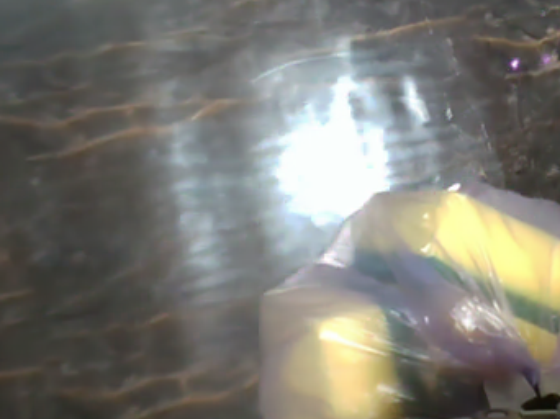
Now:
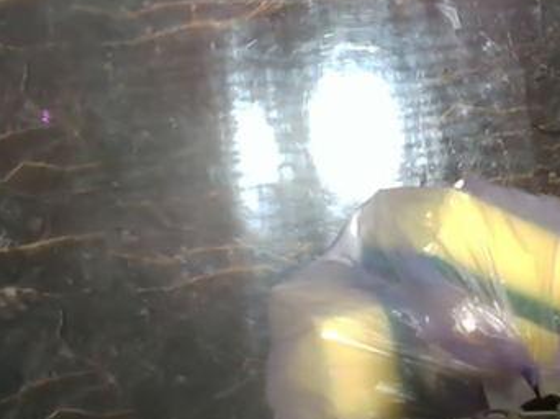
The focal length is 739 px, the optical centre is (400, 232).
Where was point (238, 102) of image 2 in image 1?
[183, 215]
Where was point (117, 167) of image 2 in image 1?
[47, 295]
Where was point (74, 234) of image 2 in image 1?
[0, 374]
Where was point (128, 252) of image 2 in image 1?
[63, 392]
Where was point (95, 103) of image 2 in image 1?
[21, 225]
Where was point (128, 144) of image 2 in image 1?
[59, 269]
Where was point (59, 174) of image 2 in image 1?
out of view
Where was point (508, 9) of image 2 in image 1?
[480, 99]
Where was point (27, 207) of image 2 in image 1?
out of view
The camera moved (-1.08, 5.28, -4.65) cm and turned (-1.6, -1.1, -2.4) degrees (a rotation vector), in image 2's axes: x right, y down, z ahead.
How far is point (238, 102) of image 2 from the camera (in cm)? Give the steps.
In image 1: (183, 215)
Lens distortion: small
With the camera's turn undone = (183, 215) rotated by (1.6, 1.1, 2.4) degrees = (199, 186)
Parallax in y = 186 - 102 = 84 px
Pixels from centre = 186 - 232 = -46 px
Depth = (focal length · move down - pixels from centre · move ahead) / parallax = (739 · 5.28 - (-46) · (-4.65)) / 84 = (3901.92 - 213.9) / 84 = 3688.02 / 84 = 43.9 cm
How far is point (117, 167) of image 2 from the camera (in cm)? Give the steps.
In image 1: (47, 295)
Lens distortion: small
With the camera's turn undone = (47, 295) rotated by (1.6, 1.1, 2.4) degrees = (63, 259)
Parallax in y = 259 - 167 = 92 px
Pixels from centre = 259 - 232 = 27 px
Depth = (focal length · move down - pixels from centre · move ahead) / parallax = (739 · 5.28 - 27 · (-4.65)) / 92 = (3901.92 - (-125.55)) / 92 = 4027.47 / 92 = 43.8 cm
